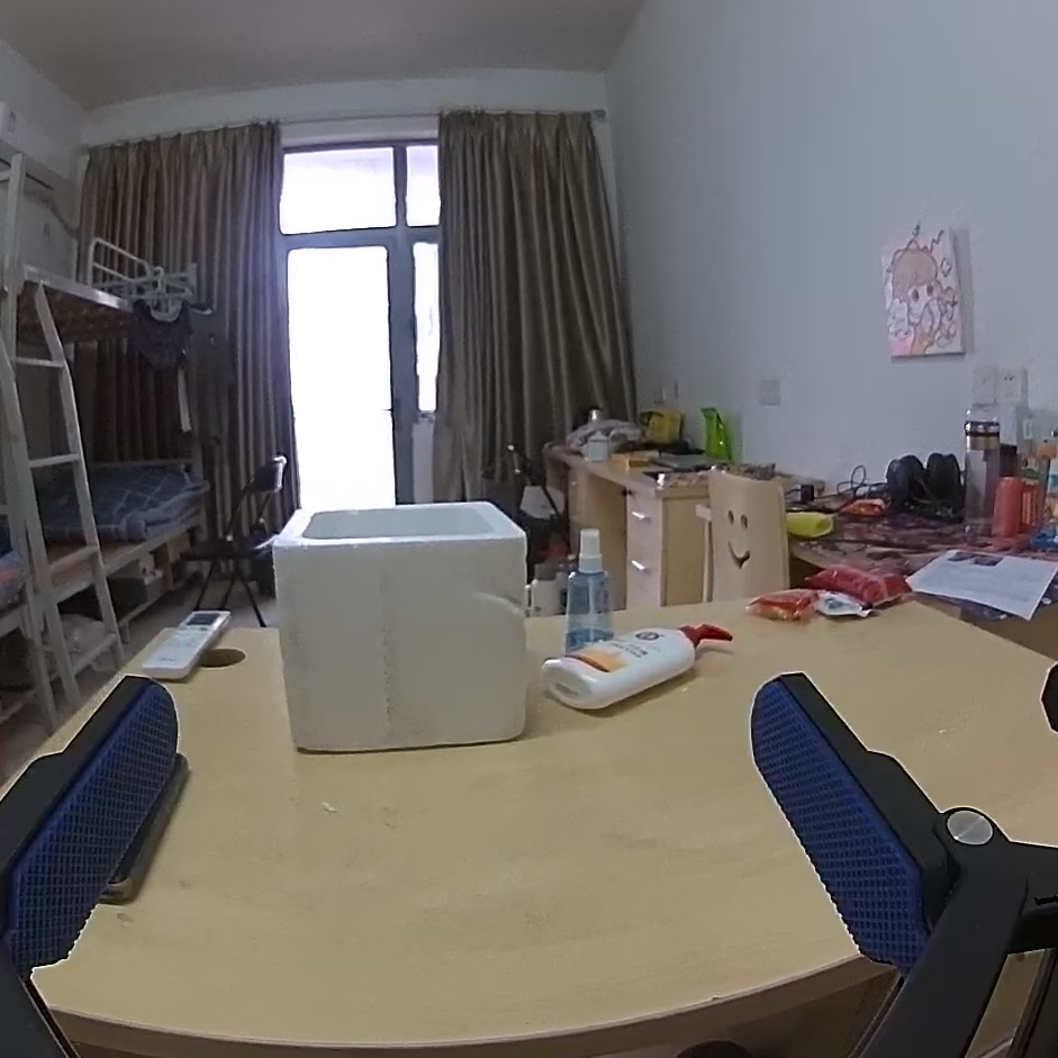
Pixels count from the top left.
Suppose a toss meant for the white lotion bottle located at (x=627, y=662) hit the white remote instead. Did it go wide to the right or left of the target, as seen by the camera? left
From the camera's view, the space between the white remote and the white lotion bottle located at (x=627, y=662) lies on which side of the white lotion bottle located at (x=627, y=662), left or right? left
